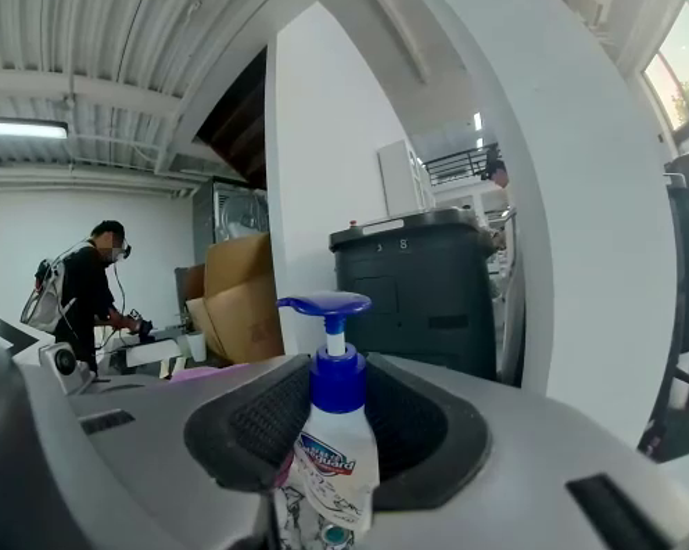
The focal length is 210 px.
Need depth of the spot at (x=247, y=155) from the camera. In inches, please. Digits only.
75.8
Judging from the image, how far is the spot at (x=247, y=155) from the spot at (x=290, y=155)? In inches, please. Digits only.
61.0
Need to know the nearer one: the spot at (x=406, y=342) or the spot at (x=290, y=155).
spot at (x=406, y=342)
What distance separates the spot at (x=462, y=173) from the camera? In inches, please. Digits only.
171.2
